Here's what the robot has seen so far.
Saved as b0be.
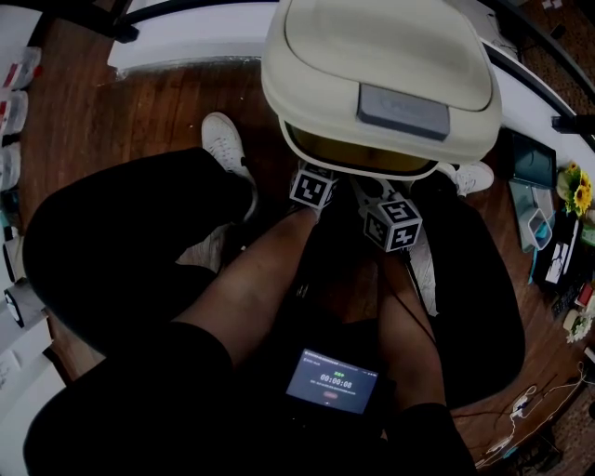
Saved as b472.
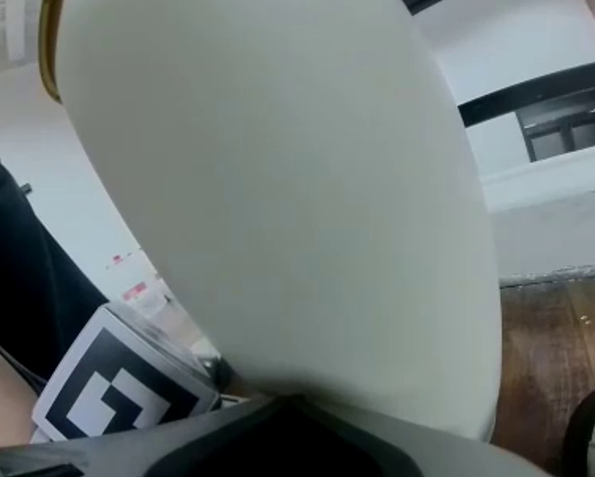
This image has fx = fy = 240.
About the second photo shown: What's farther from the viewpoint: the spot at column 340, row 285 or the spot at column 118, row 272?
The spot at column 118, row 272
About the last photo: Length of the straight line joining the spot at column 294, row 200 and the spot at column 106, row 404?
Approx. 10.6 cm
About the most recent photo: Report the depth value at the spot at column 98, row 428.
Approx. 6.0 cm
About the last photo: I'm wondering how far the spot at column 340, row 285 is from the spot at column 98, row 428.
Approx. 11.1 cm
